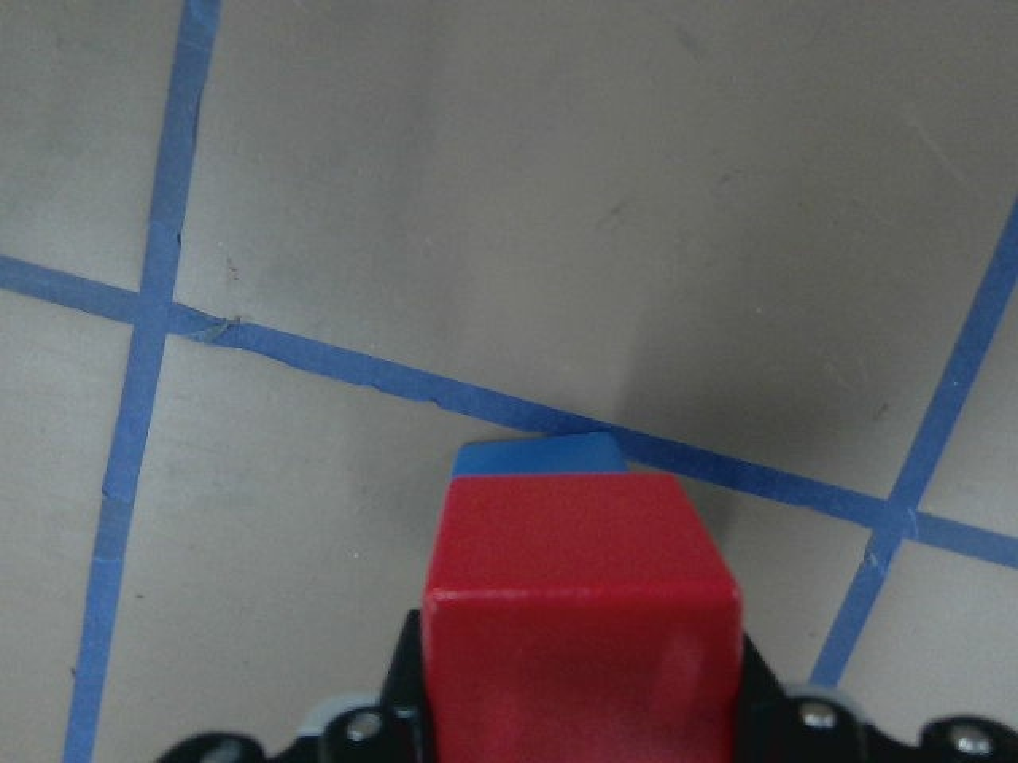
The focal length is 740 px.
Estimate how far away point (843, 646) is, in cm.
24.4
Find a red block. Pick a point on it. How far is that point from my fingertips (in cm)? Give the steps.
Where the fingertips would meet: pixel (567, 649), depth ~ 16.0 cm
Red block: pixel (581, 623), depth ~ 11.3 cm
Ahead = object depth - fingertip depth = 11.3 - 16.0 = -4.7 cm
Right of the fingertips ~ -0.1 cm
Down from the fingertips ~ -2.1 cm
Straight-line distance = sqrt(ahead**2 + right**2 + down**2) = sqrt((-4.7)**2 + (-0.1)**2 + (-2.1)**2) = 5.1 cm
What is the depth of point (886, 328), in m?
0.218
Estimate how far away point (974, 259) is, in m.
0.212
